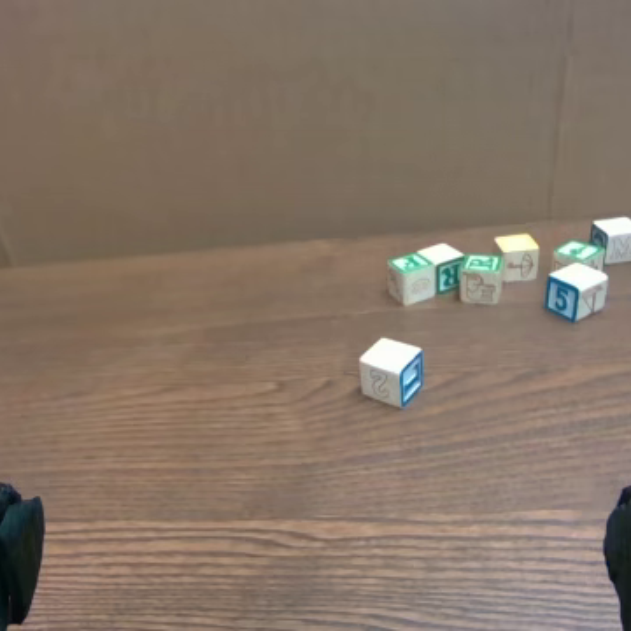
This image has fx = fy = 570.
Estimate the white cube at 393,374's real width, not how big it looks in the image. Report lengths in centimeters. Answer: approx. 4.5 centimeters
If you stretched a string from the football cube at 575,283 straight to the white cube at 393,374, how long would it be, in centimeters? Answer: approx. 16.5 centimeters
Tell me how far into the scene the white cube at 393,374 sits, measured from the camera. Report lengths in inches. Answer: approx. 13.9 inches
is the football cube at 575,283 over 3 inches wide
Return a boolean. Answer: false
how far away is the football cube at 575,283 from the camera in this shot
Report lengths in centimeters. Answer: approx. 41.1 centimeters
